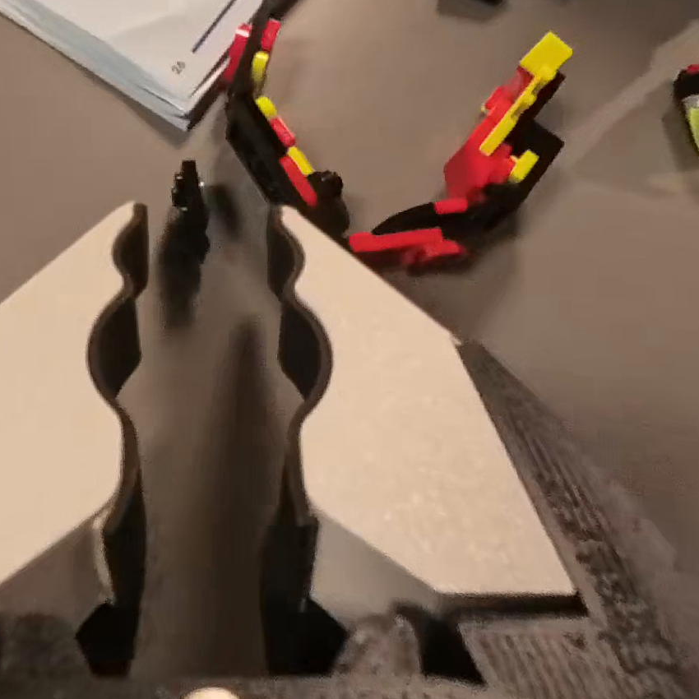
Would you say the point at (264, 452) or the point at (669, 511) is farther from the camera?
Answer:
point at (669, 511)
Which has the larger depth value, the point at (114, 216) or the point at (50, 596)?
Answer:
point at (114, 216)
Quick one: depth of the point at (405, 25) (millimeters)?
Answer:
195
